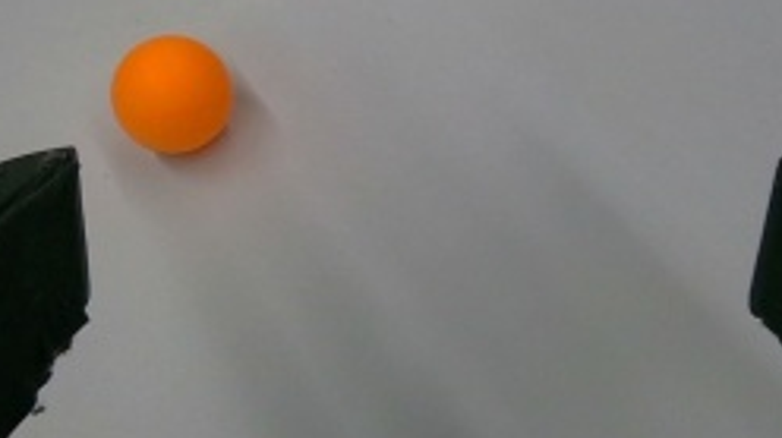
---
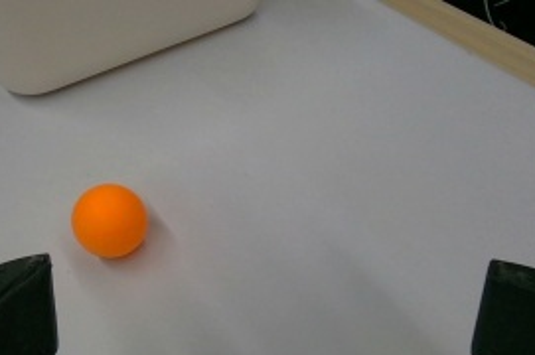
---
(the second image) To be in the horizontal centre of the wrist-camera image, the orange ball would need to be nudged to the right.
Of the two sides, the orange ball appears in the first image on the left.
